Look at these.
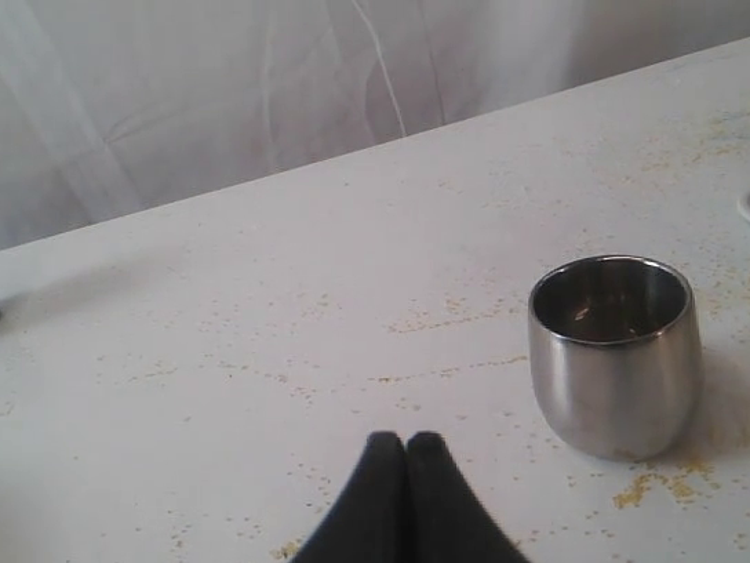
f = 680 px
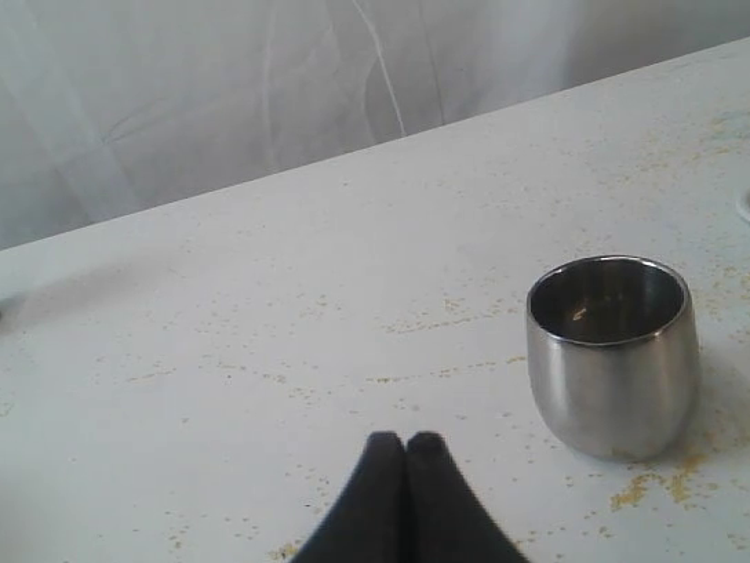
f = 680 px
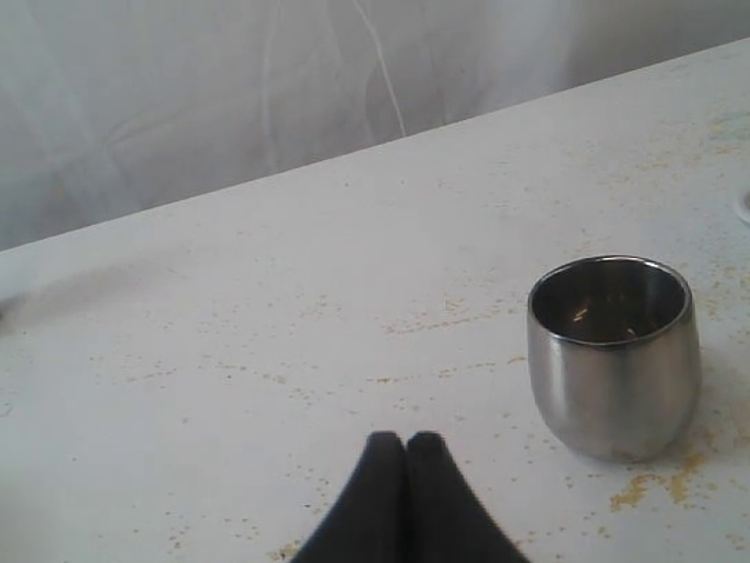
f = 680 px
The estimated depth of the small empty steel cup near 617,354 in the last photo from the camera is 27.2 cm.
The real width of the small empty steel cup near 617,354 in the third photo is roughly 7.1 cm.
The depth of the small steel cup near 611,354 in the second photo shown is 27.2 cm.
